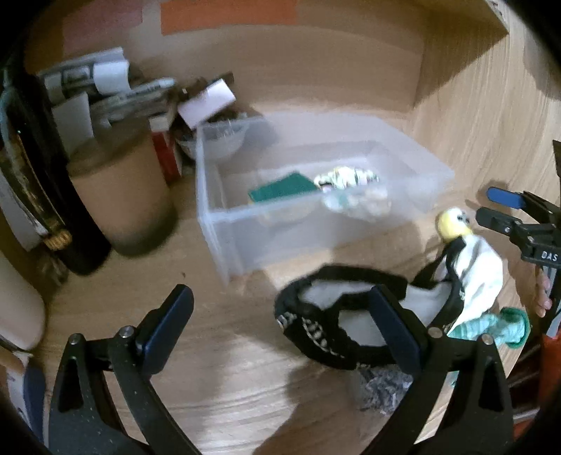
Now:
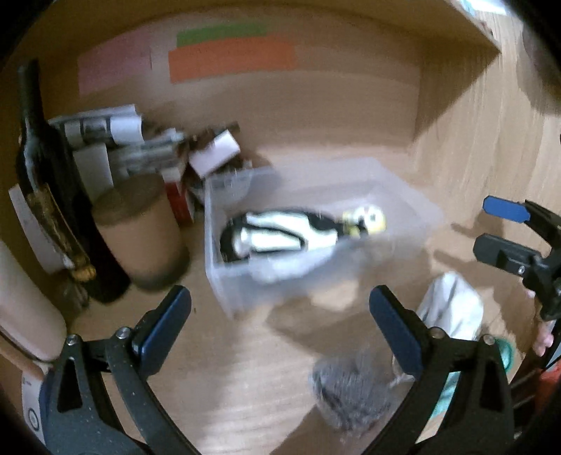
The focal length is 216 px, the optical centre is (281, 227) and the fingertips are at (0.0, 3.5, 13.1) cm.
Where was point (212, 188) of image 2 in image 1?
[203, 137]
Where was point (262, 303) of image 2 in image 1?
[261, 263]
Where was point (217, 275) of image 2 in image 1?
[212, 220]
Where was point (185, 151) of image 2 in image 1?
[174, 102]
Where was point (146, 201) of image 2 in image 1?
[127, 144]
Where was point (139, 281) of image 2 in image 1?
[120, 245]
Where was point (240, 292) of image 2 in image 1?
[237, 249]
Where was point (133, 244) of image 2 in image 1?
[111, 197]
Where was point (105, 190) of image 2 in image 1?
[83, 141]
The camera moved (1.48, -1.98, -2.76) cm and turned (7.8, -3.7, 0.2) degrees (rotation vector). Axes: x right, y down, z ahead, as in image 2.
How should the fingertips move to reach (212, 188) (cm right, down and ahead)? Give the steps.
In image 1: (203, 137)
Lens distortion: too large to triangulate
Depth ≈ 25.3 cm
Right of the camera ≈ -8.5 cm
Down from the camera ≈ -4.7 cm
From the fingertips = (right, down, depth) − fingertips = (-8.5, -4.7, 25.3) − (0.0, 3.5, 13.1) = (-8.5, -8.2, 12.2) cm
If I closed now, would that point be between the fingertips? no
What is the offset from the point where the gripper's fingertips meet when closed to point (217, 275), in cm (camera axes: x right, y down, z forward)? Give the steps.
In image 1: (212, 220)
Lens distortion: too large to triangulate
Depth ≈ 14.4 cm
Right of the camera ≈ -4.5 cm
Down from the camera ≈ 3.4 cm
From the fingertips = (right, down, depth) − fingertips = (-4.5, 3.4, 14.4) − (0.0, 3.5, 13.1) = (-4.5, -0.1, 1.3) cm
If I closed now, would that point be between the fingertips? maybe
